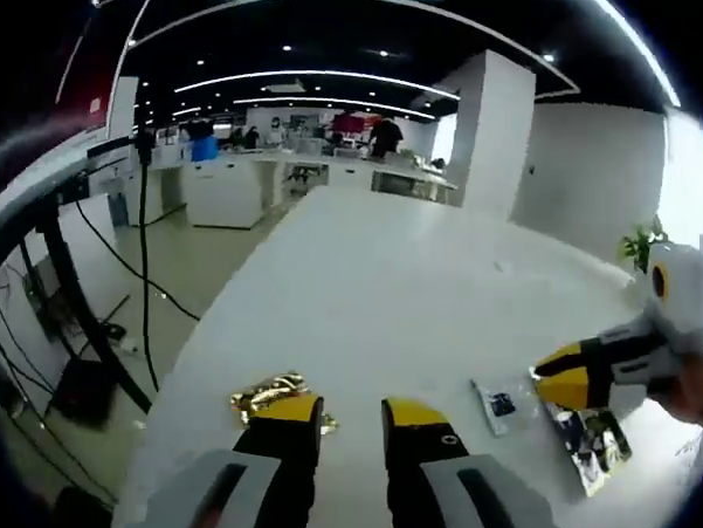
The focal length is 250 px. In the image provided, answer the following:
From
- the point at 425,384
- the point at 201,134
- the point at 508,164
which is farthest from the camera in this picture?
the point at 201,134

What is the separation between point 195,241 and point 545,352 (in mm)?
2608

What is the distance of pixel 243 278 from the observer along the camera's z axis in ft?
0.993

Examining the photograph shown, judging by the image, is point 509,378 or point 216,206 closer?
point 509,378

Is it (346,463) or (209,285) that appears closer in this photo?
(346,463)

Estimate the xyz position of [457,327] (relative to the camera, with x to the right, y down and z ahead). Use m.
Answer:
(0.122, 0.071, 0.259)

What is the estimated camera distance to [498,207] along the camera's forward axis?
2.414 m

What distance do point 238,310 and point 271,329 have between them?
5.0cm

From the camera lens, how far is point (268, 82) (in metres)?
4.070

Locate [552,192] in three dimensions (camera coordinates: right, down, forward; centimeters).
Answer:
(241.8, -93.3, 217.3)

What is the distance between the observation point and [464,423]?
150 mm

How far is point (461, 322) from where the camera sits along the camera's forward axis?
0.268 m

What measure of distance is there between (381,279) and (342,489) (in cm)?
26.6

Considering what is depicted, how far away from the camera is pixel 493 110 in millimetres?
1915

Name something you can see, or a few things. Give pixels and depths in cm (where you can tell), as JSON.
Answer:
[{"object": "pillar", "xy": [490, 132], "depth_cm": 203.8}, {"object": "crumpled gold sachet", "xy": [273, 393], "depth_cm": 16.1}, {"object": "black stand", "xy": [143, 204]}]

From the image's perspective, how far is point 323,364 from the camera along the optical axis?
0.197 metres

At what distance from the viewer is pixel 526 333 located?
0.843ft

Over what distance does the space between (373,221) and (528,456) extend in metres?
0.533
